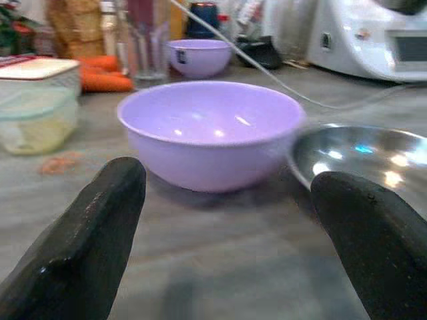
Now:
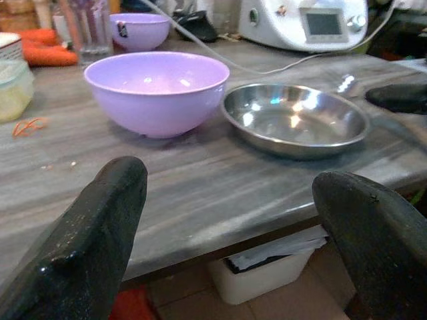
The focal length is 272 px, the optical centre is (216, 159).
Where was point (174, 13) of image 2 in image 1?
[237, 38]
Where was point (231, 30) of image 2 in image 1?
[299, 56]
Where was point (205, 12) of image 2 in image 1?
[270, 37]
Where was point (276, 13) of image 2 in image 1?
[356, 36]
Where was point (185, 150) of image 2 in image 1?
[234, 213]
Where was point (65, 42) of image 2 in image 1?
[125, 68]
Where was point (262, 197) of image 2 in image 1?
out of view
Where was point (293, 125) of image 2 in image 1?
[390, 185]
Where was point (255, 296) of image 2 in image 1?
out of view
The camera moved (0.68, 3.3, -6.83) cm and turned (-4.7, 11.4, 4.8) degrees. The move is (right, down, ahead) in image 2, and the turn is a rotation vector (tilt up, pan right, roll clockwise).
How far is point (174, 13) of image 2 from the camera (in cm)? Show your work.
In image 1: (237, 38)
Lens distortion: small
With the camera's turn undone = (237, 38) rotated by (4.7, -11.4, -4.8) degrees = (171, 10)
Parallax in x = 171 - 174 = -3 px, too small to triangulate
Estimated depth ≈ 67.9 cm
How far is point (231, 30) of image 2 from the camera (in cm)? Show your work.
In image 1: (299, 56)
Lens distortion: small
With the camera's turn undone = (299, 56) rotated by (4.7, -11.4, -4.8) degrees = (235, 30)
Parallax in x = 235 - 231 = 4 px, too small to triangulate
Estimated depth ≈ 77.3 cm
